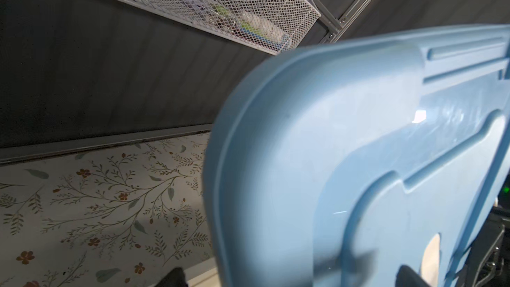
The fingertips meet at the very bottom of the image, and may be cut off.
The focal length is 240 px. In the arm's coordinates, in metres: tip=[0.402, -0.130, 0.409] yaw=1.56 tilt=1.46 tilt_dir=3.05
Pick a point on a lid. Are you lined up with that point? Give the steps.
Lid: pixel (363, 143)
Where the gripper would land if it went straight down: (288, 281)
Gap right in the picture ≈ -0.013 m, ignoring height (the point only appears right of the landing spot because of the viewpoint)
Gap up in the picture ≈ 0.014 m
Picture right, in the arm's axes = (cos(yaw), sin(yaw)) = (cos(1.56), sin(1.56)) = (0.011, 1.000)
Picture up, in the arm's axes = (-sin(yaw), cos(yaw)) = (-1.000, 0.011)
Move = gap right · picture right + gap up · picture up = -0.013 · (0.011, 1.000) + 0.014 · (-1.000, 0.011) = (-0.014, -0.013) m
Goal = tip + move = (0.402, -0.130) + (-0.014, -0.013) = (0.388, -0.143) m
Length of the move = √((-0.014)² + (-0.013)²) = 0.019 m
Lined up (within 0.02 m)? 0.019 < 0.02, so yes
